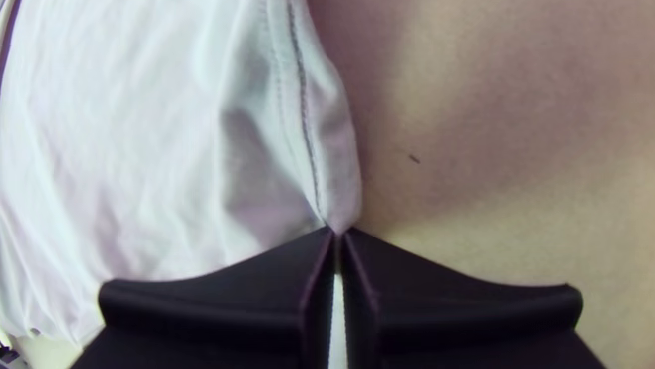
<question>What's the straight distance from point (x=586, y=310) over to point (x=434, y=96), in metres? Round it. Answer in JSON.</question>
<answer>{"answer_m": 0.11}</answer>
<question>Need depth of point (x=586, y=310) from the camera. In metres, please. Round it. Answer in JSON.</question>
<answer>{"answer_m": 0.10}</answer>
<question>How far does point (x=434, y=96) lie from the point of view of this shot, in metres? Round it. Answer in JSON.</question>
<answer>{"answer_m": 0.10}</answer>
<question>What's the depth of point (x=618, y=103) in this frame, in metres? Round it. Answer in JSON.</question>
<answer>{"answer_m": 0.08}</answer>
